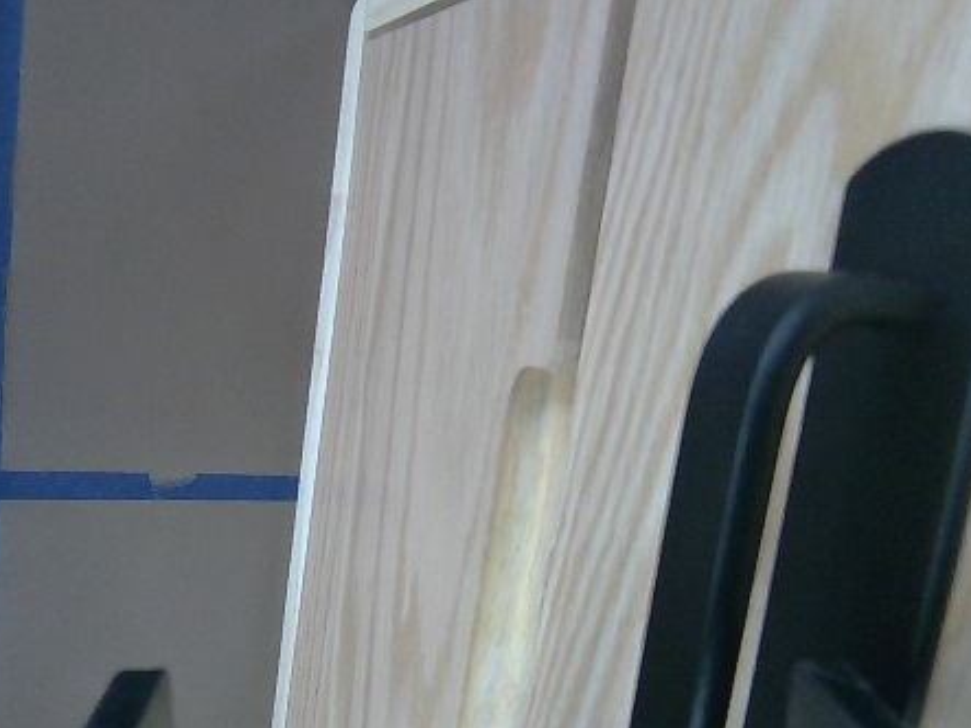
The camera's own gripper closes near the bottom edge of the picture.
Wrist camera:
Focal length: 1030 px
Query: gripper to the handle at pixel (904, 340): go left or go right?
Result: right
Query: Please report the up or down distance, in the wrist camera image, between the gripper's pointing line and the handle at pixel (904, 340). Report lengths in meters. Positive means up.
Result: 0.056
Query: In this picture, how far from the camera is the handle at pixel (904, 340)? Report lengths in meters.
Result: 0.146
